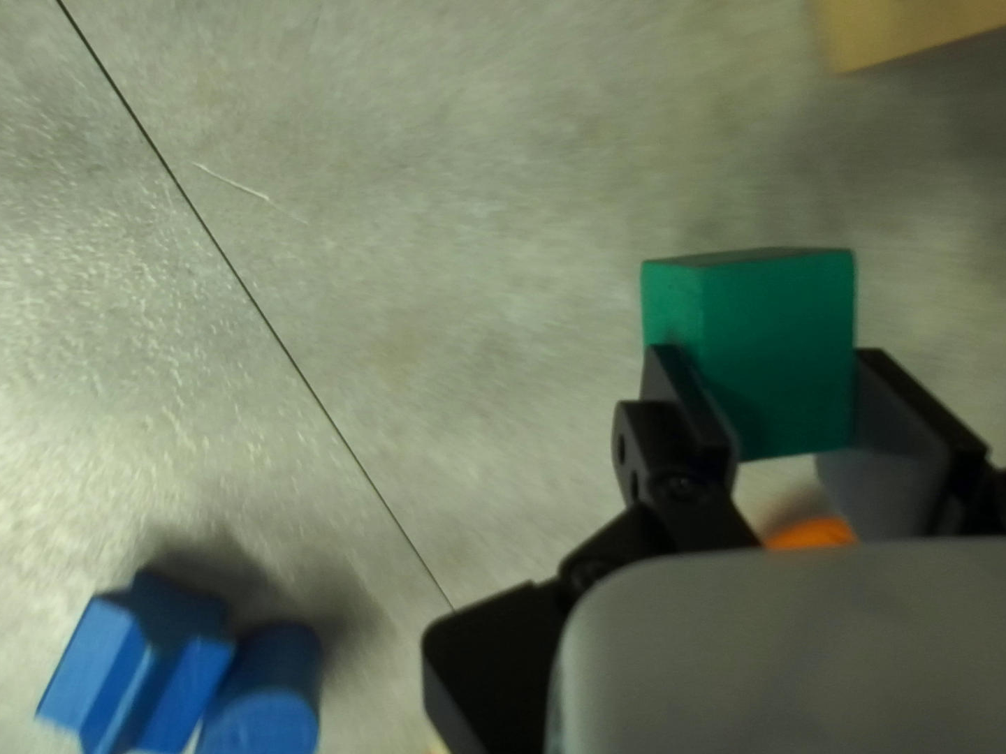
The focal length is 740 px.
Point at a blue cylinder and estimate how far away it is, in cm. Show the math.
Pixel: (272, 691)
Edges: (220, 686), (319, 691)
Span in the image = √((319 − 220)² + (691 − 686)²) = 99 px
Physical span ≈ 2.8 cm
Distance = focal length × physical span ÷ span in the image = 740 × 2.8 ÷ 99 = 20.9 cm
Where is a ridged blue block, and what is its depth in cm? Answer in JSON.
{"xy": [133, 669], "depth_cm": 19.7}
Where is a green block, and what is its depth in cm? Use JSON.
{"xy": [781, 343], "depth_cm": 14.0}
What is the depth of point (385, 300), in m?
0.221
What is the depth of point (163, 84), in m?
0.200
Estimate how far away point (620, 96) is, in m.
0.219
